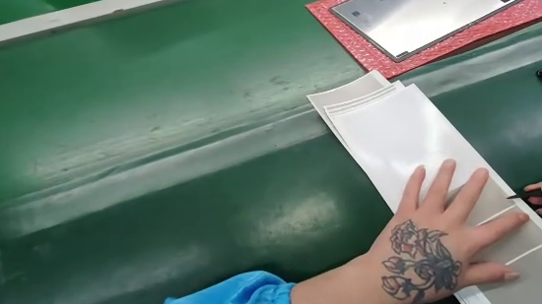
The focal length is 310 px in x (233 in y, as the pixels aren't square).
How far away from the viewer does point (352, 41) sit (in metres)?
0.354

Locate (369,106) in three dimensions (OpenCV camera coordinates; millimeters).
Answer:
(101, -62, 303)

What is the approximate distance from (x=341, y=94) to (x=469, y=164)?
164 mm

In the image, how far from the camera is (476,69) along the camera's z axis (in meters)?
0.292

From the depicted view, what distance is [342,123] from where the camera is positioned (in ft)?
1.004

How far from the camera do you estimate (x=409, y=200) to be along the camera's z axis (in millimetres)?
275

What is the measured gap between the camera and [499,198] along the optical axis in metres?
0.265

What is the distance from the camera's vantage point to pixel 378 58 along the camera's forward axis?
1.103 ft

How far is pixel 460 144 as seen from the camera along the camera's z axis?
10.85 inches

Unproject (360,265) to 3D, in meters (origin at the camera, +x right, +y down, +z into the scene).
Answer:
(0.072, 0.118, 0.253)

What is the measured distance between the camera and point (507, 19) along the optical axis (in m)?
0.300

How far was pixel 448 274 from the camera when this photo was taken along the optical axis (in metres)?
0.228

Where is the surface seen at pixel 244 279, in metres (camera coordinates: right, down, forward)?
(-0.016, 0.134, 0.286)

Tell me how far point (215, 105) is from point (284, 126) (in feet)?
0.312
